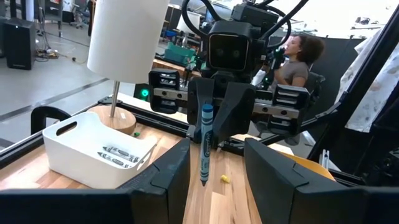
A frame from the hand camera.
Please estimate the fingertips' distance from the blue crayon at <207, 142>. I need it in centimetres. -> 6.0
